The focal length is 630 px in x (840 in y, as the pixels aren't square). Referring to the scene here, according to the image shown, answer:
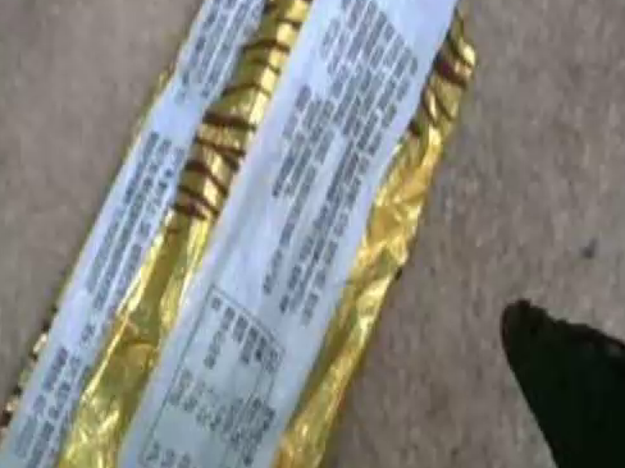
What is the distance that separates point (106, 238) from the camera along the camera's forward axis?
147 mm

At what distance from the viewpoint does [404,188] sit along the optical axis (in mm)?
164

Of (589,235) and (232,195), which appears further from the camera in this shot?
(589,235)

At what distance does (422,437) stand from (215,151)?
7.5cm

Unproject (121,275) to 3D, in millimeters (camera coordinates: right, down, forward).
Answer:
(-45, 7, 143)

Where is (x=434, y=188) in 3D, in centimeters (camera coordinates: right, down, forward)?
(3.1, -0.8, 17.4)

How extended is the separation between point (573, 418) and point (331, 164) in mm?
71

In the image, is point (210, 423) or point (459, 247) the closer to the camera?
point (210, 423)

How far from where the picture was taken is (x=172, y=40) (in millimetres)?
166

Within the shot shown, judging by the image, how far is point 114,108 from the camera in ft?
0.525

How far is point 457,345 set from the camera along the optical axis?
16.8 centimetres

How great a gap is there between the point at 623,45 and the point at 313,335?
0.359ft

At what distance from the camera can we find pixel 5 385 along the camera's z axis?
14.3 cm

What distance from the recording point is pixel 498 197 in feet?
0.581

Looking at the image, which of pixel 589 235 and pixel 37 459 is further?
pixel 589 235

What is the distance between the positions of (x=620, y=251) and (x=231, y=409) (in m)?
0.110

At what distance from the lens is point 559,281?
0.578ft

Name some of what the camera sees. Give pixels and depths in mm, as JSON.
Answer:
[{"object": "long gold-and-white foil snack wrapper", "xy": [229, 344], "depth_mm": 142}]
